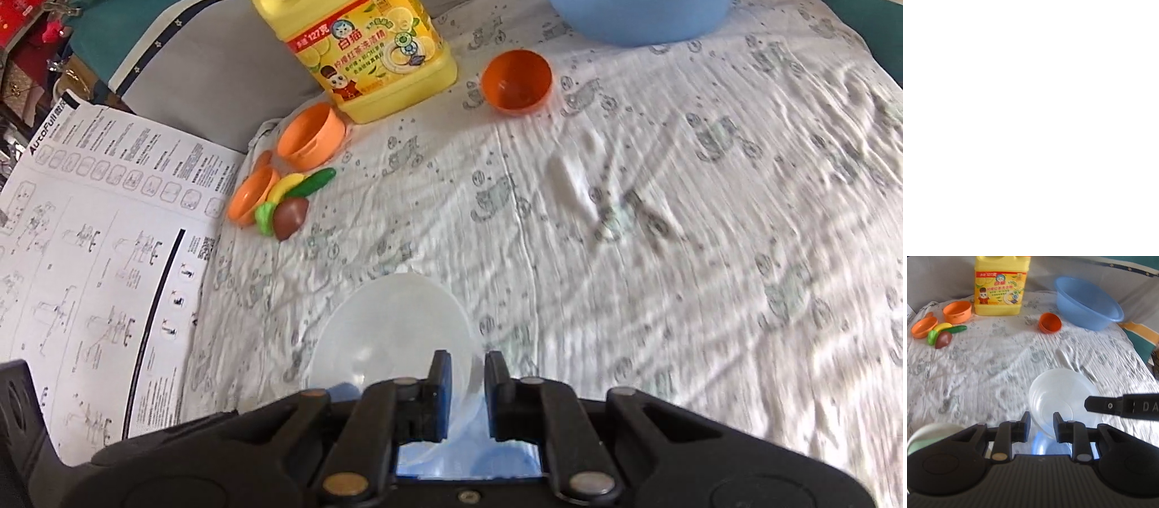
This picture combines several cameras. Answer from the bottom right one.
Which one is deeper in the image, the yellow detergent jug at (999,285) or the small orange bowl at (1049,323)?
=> small orange bowl
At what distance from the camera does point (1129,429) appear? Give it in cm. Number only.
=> 26.0
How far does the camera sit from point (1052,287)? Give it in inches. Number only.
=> 19.0
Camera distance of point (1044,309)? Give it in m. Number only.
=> 0.464
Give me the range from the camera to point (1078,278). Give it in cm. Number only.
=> 45.7
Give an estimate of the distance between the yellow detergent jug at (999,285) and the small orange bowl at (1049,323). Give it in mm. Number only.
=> 183
